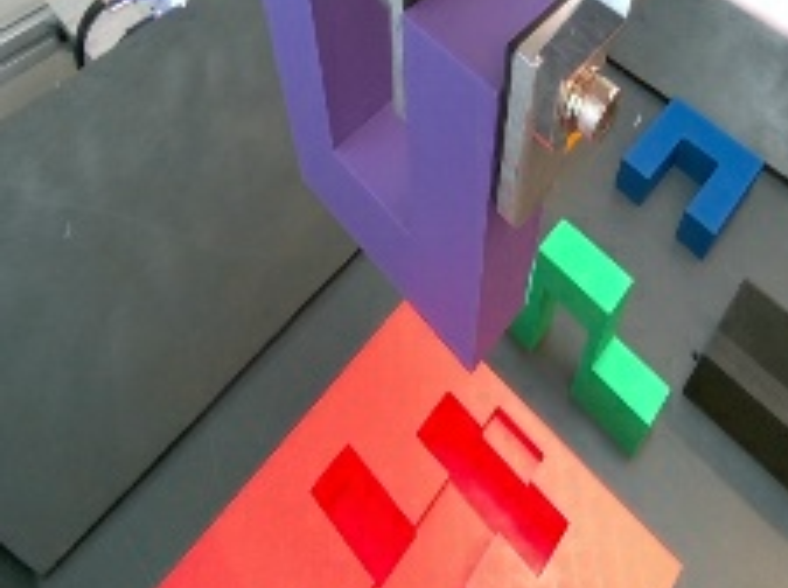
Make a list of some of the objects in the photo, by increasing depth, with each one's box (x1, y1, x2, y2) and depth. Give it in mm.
- green block: [571, 336, 669, 455]; 398 mm
- blue U-shaped block: [616, 98, 763, 259]; 524 mm

